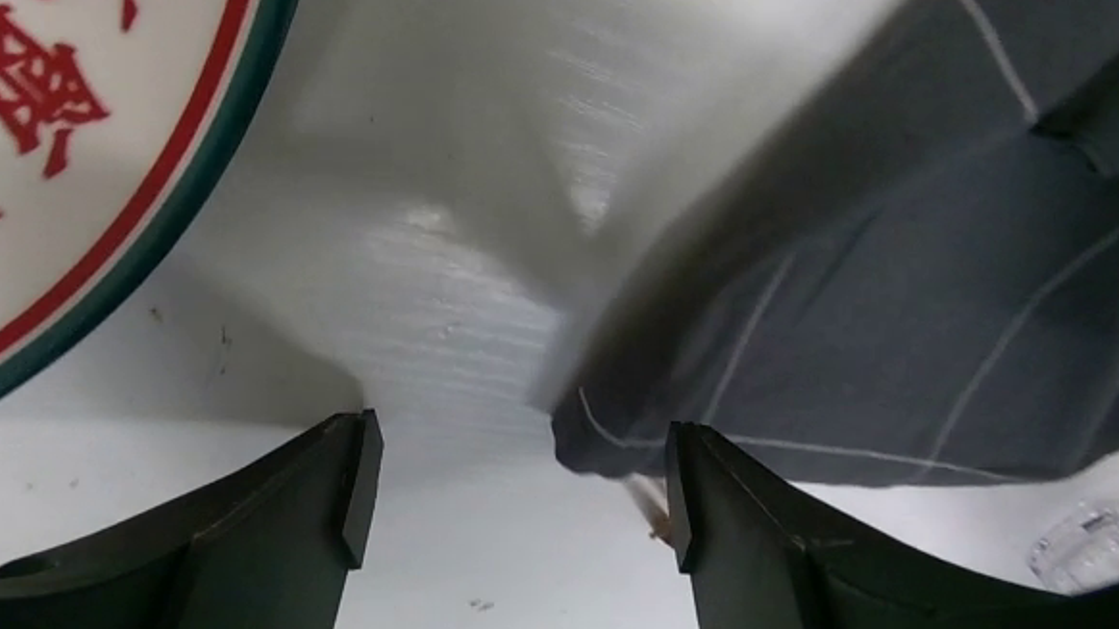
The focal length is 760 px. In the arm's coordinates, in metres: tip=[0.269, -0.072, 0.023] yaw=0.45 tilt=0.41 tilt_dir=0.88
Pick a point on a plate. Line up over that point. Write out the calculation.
Plate: at (114, 16)
Where the gripper would land: (496, 392)
Error right in the image ≈ -0.045 m
Error up in the image ≈ 0.085 m
Image right, in the arm's axes = (cos(yaw), sin(yaw)) = (cos(0.45), sin(0.45)) = (0.900, 0.435)
Image up, in the arm's axes = (-sin(yaw), cos(yaw)) = (-0.435, 0.900)
Move = error right * image right + error up * image up = -0.045 * (0.900, 0.435) + 0.085 * (-0.435, 0.900) = (-0.077, 0.057) m
New position = tip + move = (0.269, -0.072) + (-0.077, 0.057) = (0.192, -0.015) m
Length of the move = sqrt((-0.077)^2 + 0.057^2) = 0.096 m
Lined up to begin with (within 0.02 m)? 0.096 >= 0.02, so no
